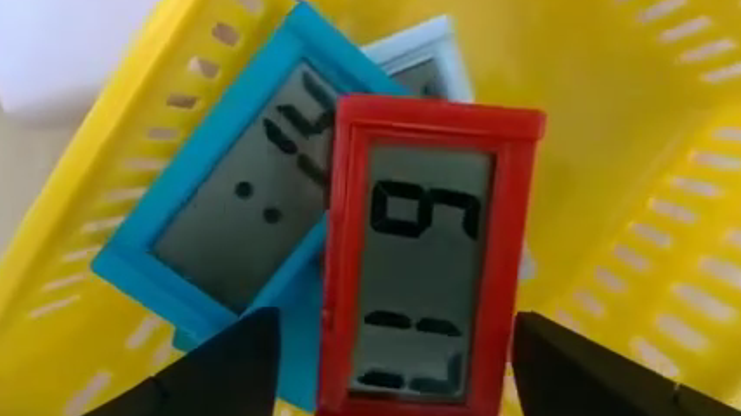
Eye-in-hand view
For someone standing in front of the camera and facing it, is the white block at (61, 13) to their right or left?
(1) right
(2) left

(1)

Does the grey display at (422, 273) sit sideways between the white block at (61, 13) and the image's left edge?
(1) yes
(2) no

(2)

